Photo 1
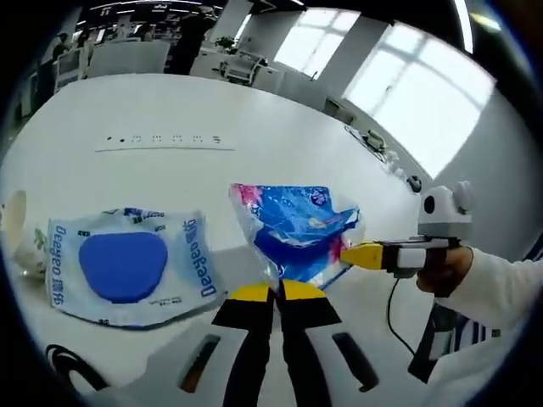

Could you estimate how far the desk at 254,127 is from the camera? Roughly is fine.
~0.45 m
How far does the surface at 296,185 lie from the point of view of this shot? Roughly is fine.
~0.35 m
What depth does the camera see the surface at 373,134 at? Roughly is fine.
~1.22 m
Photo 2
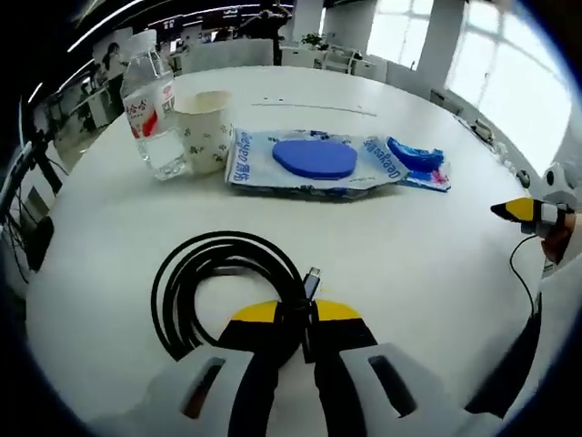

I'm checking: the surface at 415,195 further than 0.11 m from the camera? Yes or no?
yes
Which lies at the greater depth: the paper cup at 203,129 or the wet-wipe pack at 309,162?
the wet-wipe pack
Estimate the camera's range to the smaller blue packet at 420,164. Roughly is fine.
~0.25 m
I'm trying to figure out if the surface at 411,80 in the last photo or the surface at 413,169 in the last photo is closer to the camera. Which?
the surface at 413,169 in the last photo
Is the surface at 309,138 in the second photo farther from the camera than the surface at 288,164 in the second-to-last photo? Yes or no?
no
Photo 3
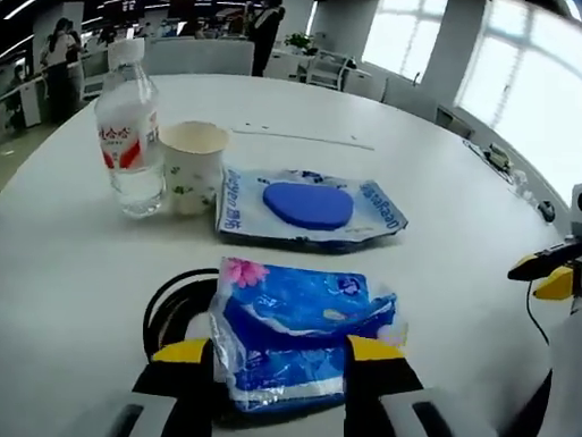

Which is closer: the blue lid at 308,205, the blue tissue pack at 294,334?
the blue tissue pack
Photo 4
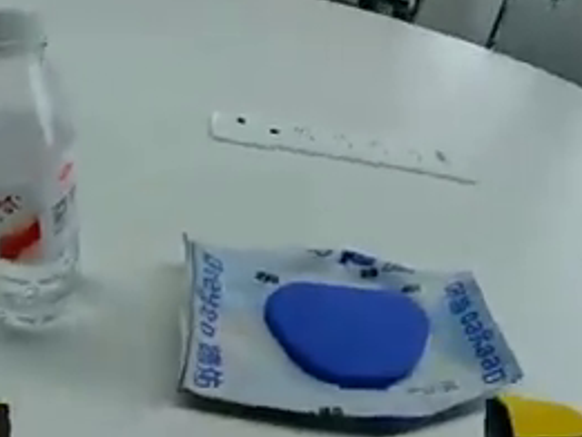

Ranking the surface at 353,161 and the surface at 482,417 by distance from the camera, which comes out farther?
the surface at 353,161
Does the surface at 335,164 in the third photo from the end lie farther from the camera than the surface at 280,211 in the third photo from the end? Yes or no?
yes
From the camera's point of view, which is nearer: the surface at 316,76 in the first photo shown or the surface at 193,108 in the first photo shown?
the surface at 193,108 in the first photo shown
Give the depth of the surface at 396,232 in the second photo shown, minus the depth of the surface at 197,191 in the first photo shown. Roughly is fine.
-0.05 m
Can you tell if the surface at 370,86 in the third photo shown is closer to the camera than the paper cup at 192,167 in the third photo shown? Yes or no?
no
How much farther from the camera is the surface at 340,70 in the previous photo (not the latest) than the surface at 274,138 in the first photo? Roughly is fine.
2.31 m
